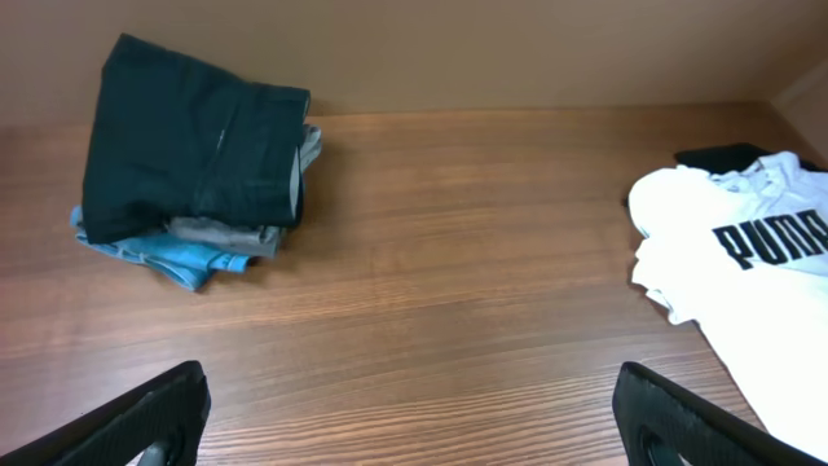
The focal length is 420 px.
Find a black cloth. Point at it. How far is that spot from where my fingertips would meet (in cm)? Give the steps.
Where the fingertips would meet: pixel (410, 383), depth ≈ 9.5 cm
Black cloth: pixel (194, 144), depth ≈ 51.0 cm
Ahead = object depth - fingertip depth = 51.0 - 9.5 = 41.5 cm
Right of the fingertips ≈ -26.8 cm
Down from the fingertips ≈ -14.4 cm
Total distance = √(ahead² + right² + down²) = √(41.5² + (-26.8)² + (-14.4)²) = 51.5 cm
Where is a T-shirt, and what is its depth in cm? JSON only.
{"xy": [731, 267], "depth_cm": 66.7}
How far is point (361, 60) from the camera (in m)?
0.66
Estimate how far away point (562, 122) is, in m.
0.81
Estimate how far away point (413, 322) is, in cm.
55.8
